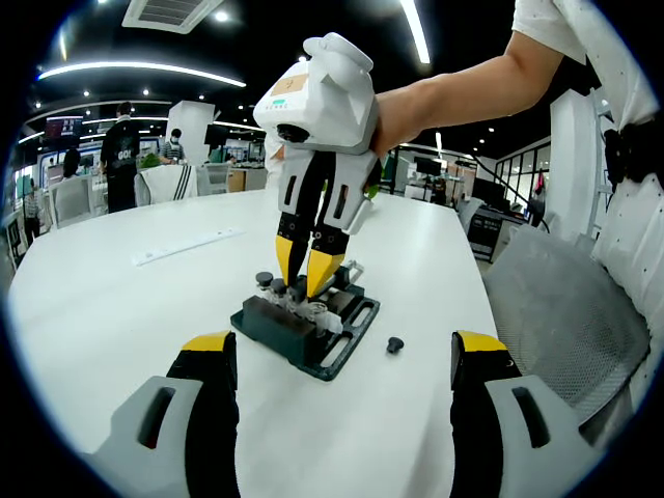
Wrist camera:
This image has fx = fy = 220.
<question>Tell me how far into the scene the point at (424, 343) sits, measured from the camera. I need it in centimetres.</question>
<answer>About 22.8 cm</answer>
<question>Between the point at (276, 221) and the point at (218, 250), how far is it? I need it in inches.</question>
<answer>About 10.7 in</answer>
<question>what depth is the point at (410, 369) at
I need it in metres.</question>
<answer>About 0.189 m</answer>
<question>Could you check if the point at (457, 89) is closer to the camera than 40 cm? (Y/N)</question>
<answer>Y</answer>
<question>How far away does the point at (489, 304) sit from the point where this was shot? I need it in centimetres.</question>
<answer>About 31.5 cm</answer>
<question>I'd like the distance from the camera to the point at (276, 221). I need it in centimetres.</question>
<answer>About 66.1 cm</answer>
